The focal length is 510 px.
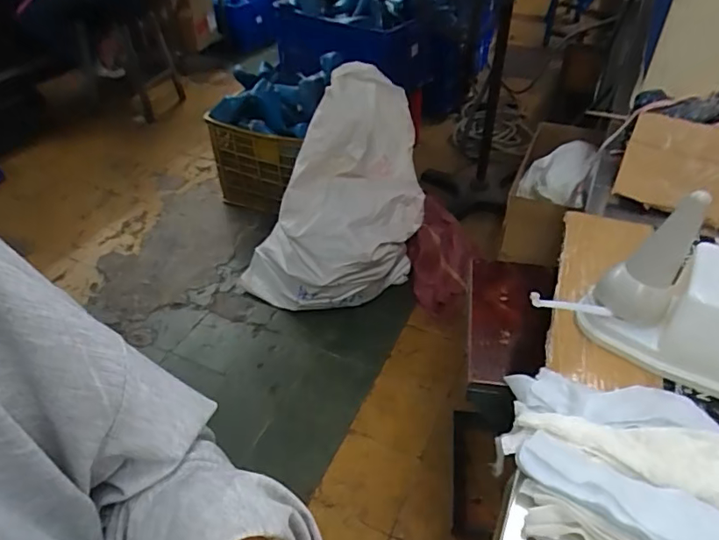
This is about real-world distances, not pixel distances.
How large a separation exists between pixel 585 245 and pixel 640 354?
7.64 inches

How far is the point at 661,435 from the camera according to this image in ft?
1.385

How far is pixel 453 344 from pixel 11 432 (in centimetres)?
143.1

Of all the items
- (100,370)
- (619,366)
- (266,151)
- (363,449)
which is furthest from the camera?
(266,151)

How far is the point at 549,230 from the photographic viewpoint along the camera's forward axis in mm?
1415

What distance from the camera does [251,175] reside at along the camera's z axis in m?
2.023

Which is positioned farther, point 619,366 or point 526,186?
point 526,186

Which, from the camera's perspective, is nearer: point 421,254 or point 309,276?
point 309,276

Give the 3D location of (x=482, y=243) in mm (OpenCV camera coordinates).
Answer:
(463, -100, 1920)

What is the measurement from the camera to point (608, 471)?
41.6cm

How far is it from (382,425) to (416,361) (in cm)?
23.3

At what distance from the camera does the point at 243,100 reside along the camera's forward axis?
183.4 centimetres

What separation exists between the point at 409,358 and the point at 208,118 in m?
1.191

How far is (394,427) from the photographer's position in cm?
137.9

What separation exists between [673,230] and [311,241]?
3.767 feet

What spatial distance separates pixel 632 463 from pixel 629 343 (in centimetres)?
14.5

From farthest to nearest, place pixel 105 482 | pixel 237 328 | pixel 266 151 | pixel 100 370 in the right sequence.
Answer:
pixel 266 151 → pixel 237 328 → pixel 105 482 → pixel 100 370

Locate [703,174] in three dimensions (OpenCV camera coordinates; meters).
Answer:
(0.496, -0.137, 0.737)

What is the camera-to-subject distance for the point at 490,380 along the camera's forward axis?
31.25 inches

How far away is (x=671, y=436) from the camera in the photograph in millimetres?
419

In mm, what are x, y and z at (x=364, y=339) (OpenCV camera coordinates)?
(15, 217, 1589)

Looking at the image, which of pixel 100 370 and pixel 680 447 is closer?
pixel 100 370

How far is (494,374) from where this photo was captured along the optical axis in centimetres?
80.2
